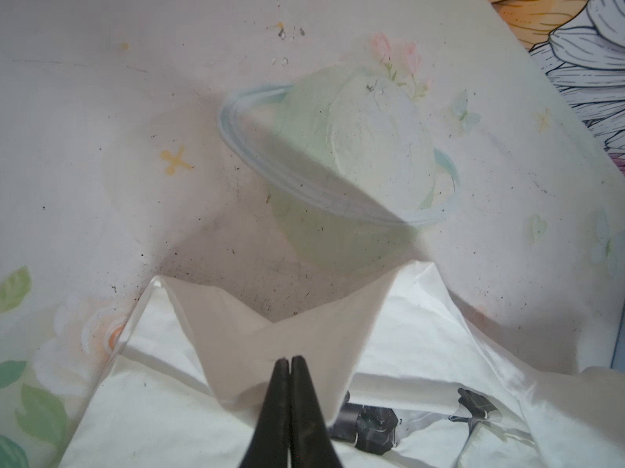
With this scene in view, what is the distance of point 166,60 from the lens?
0.189 meters

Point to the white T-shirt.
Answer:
(283, 337)

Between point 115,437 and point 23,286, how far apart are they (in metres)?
0.124

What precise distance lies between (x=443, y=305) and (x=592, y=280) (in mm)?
343

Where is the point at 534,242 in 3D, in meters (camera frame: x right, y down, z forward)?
(0.307, 0.011, 0.392)

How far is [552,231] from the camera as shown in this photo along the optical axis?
0.408 metres

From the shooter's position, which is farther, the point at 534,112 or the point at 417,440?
the point at 534,112

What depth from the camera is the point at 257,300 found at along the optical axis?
0.232 m

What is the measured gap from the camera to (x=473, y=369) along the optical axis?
339 mm

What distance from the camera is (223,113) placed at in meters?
0.209

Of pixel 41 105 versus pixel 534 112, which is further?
pixel 534 112

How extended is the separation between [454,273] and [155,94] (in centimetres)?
35.2

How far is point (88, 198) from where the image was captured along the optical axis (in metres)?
0.175

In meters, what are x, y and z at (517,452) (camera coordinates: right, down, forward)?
(0.264, 0.265, 0.373)

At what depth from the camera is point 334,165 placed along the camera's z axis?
0.255 m

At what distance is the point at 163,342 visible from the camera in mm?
201

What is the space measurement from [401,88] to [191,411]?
348 millimetres
